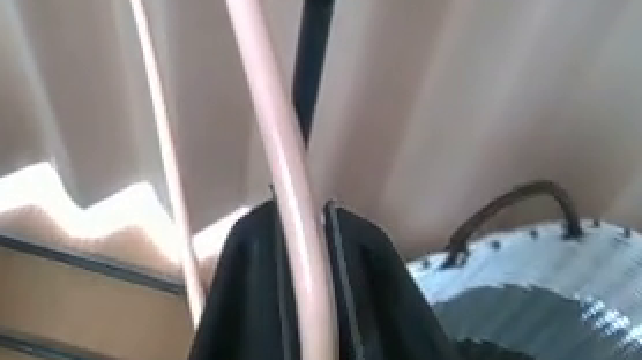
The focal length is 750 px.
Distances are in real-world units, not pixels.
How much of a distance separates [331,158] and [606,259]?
41.2 cm

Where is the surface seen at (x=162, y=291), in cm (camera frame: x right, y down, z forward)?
(-23.6, 16.7, 109.7)

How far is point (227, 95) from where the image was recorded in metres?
0.98

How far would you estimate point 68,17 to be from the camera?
0.86 meters

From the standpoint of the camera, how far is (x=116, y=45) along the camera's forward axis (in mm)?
914

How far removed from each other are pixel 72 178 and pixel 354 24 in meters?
0.51

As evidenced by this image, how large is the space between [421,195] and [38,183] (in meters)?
0.59

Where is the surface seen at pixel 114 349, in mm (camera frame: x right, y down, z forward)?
(-297, 243, 1043)

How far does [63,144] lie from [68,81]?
0.12 meters

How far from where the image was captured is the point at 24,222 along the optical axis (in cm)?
112.9

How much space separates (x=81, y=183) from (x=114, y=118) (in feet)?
0.52

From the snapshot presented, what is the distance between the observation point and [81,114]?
1021mm

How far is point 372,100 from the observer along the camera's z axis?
0.97m

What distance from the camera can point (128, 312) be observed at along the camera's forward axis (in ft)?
3.53

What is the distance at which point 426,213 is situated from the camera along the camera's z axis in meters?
1.14

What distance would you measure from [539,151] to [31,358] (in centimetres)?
74.8

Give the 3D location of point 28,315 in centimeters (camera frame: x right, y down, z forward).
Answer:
(-42.8, 19.7, 105.6)

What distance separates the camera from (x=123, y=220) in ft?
3.77
